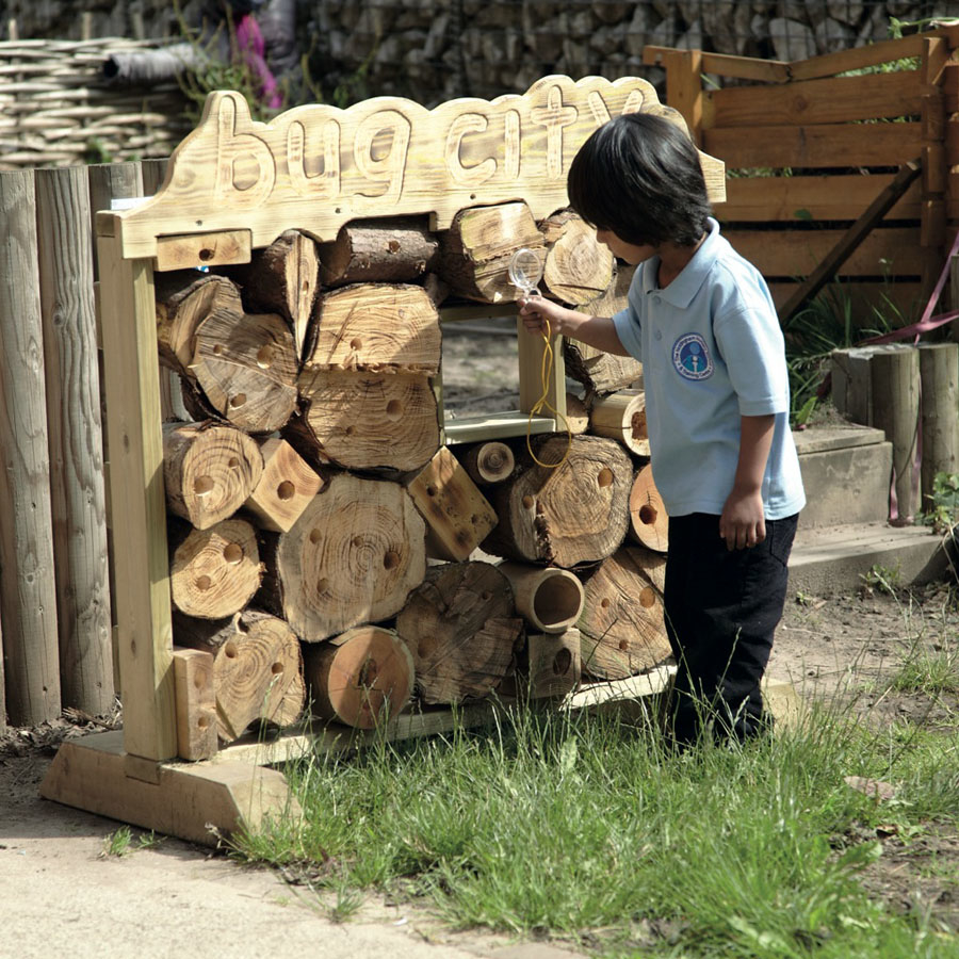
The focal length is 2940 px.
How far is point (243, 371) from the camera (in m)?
6.746
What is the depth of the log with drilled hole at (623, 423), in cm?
797.7
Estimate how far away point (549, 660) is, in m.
7.934
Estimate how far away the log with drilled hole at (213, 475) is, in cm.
664.1
